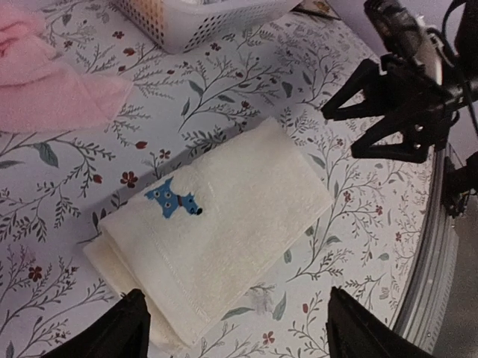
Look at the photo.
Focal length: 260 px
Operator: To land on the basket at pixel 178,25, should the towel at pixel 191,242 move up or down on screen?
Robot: up
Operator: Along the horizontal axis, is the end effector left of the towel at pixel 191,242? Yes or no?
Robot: No.
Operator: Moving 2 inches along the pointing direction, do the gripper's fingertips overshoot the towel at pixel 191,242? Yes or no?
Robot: No.
